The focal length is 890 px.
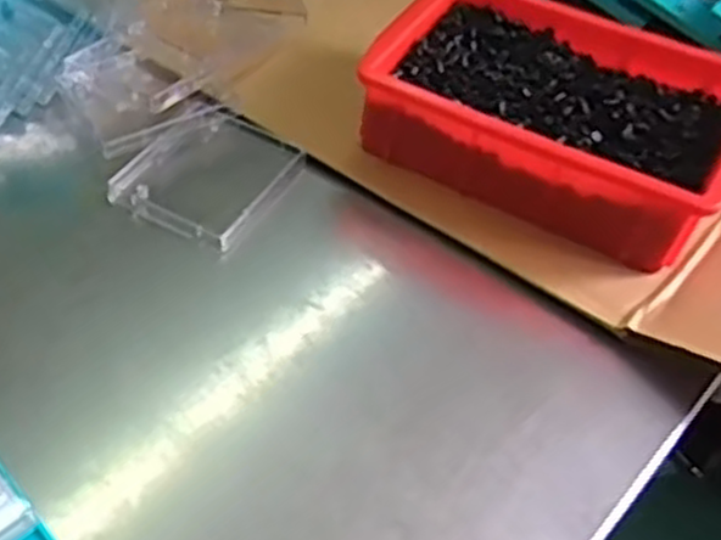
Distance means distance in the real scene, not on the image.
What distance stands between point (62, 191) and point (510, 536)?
0.311m

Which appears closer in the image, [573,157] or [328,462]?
[328,462]

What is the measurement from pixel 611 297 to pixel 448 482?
14.4 centimetres

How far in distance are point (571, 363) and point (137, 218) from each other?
0.249 metres

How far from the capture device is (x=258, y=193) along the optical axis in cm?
53.3

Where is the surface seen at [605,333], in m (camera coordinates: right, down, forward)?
(0.122, 0.033, 0.501)

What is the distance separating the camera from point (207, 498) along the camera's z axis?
0.401 meters

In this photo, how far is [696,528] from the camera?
1.163 m

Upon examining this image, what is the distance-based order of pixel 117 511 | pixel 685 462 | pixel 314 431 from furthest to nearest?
pixel 685 462 > pixel 314 431 > pixel 117 511

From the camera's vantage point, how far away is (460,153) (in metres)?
0.529

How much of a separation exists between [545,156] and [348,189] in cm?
11.4

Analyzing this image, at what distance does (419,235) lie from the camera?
0.533m

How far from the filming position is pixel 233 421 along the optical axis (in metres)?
0.431

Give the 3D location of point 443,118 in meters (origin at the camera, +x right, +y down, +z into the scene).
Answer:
(0.044, -0.084, 0.515)

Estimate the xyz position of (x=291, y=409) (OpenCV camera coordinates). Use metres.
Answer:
(-0.035, 0.068, 0.441)

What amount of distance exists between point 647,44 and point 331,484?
1.077 feet

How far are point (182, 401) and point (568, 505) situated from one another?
0.182 meters

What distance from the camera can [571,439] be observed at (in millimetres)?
461

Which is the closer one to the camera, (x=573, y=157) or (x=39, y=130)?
(x=573, y=157)

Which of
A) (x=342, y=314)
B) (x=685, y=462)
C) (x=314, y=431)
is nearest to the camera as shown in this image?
(x=314, y=431)

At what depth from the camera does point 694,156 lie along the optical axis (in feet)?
1.745

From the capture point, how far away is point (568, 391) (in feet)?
1.566
